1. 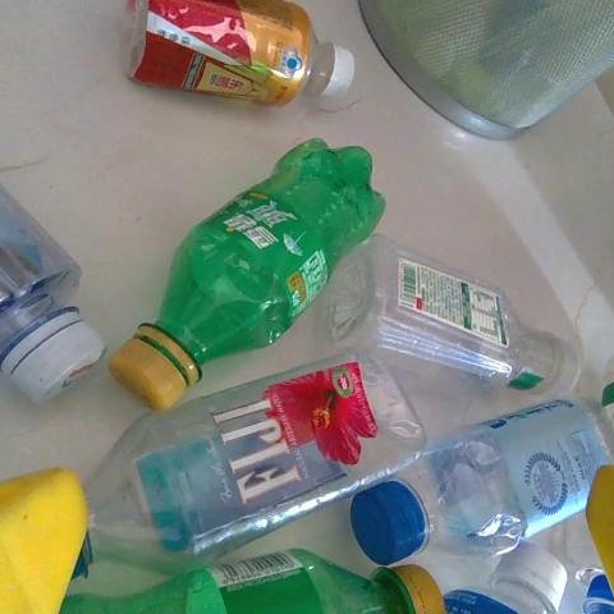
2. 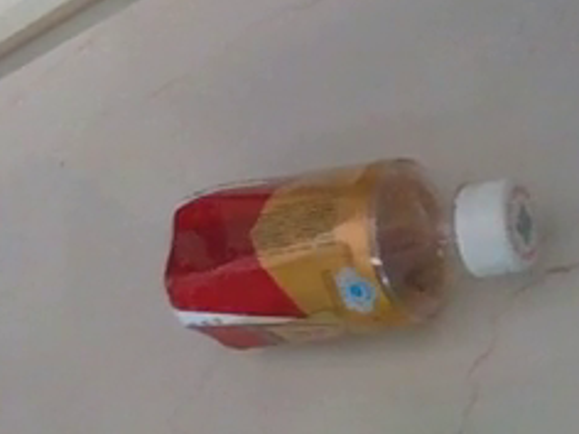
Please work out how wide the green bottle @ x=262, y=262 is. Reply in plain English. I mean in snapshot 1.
Just about 0.058 m.
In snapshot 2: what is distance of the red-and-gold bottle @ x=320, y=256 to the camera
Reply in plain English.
Around 0.322 m.
